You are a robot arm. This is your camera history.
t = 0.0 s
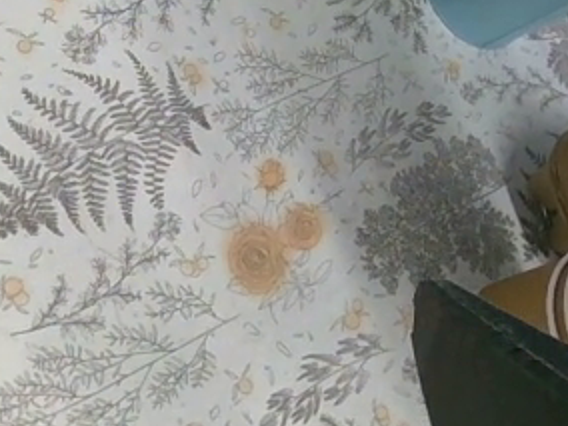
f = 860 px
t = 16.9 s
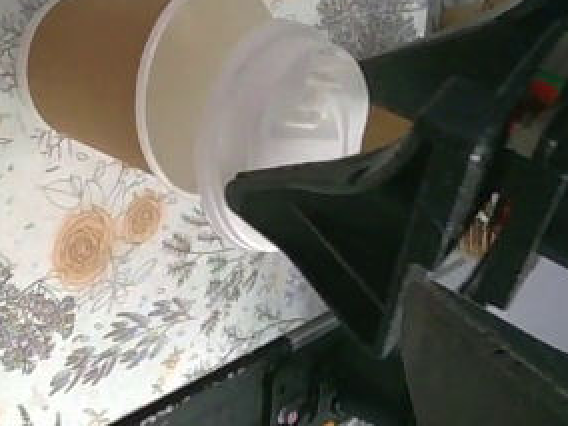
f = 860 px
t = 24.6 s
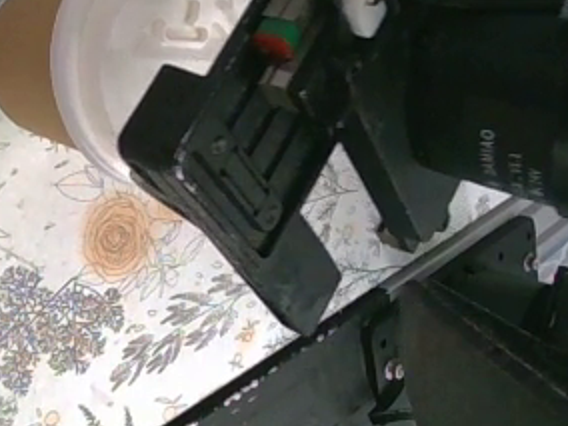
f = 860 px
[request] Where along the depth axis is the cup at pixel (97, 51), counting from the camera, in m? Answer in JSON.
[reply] {"answer_m": 0.273}
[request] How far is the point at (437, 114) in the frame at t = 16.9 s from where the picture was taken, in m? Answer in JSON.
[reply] {"answer_m": 0.209}
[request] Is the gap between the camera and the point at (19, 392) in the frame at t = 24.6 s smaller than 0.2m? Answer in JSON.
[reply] {"answer": false}
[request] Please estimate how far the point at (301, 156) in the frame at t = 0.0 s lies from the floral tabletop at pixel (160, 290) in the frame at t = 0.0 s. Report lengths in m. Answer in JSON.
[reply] {"answer_m": 0.137}
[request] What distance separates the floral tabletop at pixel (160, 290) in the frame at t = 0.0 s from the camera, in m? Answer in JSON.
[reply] {"answer_m": 0.496}
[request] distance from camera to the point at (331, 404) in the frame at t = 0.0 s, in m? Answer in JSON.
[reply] {"answer_m": 0.542}
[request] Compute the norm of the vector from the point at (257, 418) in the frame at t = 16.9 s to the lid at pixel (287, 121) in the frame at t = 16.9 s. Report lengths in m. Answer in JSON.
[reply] {"answer_m": 0.321}
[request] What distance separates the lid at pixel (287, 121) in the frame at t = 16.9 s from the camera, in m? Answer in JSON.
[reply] {"answer_m": 0.322}
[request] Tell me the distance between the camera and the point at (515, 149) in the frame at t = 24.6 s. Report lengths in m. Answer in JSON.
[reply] {"answer_m": 0.180}
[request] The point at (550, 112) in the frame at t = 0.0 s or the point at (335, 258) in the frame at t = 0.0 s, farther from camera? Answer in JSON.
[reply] {"answer": "point at (550, 112) in the frame at t = 0.0 s"}
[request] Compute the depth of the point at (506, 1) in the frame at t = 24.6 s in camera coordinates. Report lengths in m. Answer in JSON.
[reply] {"answer_m": 0.172}
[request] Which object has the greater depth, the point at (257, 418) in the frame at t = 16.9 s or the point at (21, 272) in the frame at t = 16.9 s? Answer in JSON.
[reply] {"answer": "point at (257, 418) in the frame at t = 16.9 s"}
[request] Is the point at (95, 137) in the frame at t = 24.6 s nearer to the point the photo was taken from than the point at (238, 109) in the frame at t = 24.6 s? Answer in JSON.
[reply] {"answer": false}
